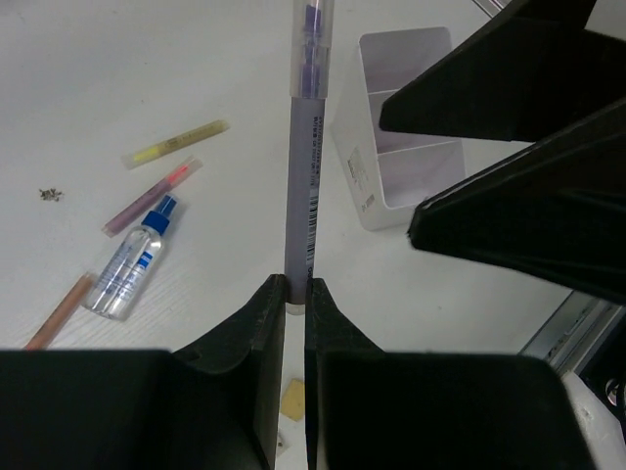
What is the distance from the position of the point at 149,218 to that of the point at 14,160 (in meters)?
0.160

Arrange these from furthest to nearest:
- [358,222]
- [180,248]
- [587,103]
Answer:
[358,222], [180,248], [587,103]

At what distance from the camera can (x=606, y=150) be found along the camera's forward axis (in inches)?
3.30

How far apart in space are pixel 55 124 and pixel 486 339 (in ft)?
1.694

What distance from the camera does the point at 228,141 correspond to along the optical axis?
0.430 m

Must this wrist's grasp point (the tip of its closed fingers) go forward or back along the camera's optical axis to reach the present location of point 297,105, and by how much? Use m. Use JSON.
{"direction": "back", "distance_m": 0.029}

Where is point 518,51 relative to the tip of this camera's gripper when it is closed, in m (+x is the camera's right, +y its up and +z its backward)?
(0.094, 0.097, -0.010)

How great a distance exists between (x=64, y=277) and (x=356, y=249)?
0.958ft

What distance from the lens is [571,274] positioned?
9.9 cm

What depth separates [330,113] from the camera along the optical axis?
0.462 metres

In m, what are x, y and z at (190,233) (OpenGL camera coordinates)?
(-0.122, 0.008, -0.393)

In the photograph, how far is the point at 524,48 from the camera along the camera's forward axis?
0.520ft

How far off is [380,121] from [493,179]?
3.84 inches

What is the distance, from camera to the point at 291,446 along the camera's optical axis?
1.146ft

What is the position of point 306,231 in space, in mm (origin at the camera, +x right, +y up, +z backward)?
(-1, 3, -137)

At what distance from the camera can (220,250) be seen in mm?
393

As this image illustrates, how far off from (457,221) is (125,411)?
8.7 cm

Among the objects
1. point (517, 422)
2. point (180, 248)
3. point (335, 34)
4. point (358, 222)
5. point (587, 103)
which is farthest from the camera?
point (335, 34)

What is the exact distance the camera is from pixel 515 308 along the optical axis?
16.77 inches

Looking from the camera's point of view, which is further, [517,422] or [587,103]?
[587,103]

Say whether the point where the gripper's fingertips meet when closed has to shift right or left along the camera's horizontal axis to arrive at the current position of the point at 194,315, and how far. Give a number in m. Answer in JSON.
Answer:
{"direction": "left", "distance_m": 0.106}

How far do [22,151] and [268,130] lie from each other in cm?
25.7

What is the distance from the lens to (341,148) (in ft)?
1.425

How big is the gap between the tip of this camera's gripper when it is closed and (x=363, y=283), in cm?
26.6

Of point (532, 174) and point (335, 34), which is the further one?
point (335, 34)

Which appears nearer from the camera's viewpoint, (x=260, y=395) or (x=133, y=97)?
(x=260, y=395)

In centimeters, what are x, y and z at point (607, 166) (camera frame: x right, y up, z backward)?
(6.8, 1.7, -8.6)
